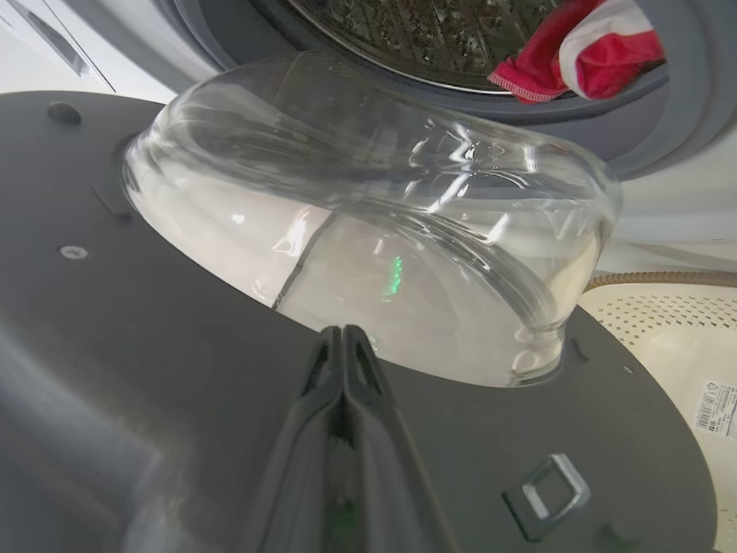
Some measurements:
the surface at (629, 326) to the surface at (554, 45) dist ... 36.4 centimetres
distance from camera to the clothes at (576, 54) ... 26.8 centimetres
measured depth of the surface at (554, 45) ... 30.4 centimetres
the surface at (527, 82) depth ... 31.1 centimetres
